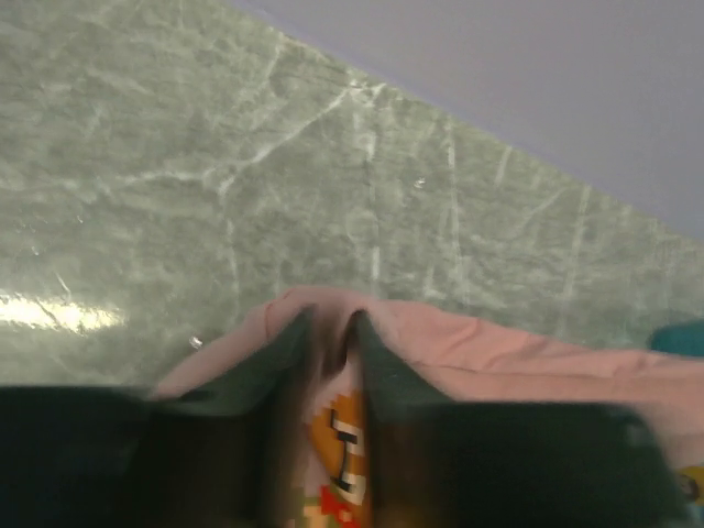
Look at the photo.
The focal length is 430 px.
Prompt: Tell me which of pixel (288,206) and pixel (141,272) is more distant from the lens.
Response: pixel (288,206)

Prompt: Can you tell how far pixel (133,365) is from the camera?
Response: roughly 28.0 cm

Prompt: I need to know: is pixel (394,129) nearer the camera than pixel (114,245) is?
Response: no

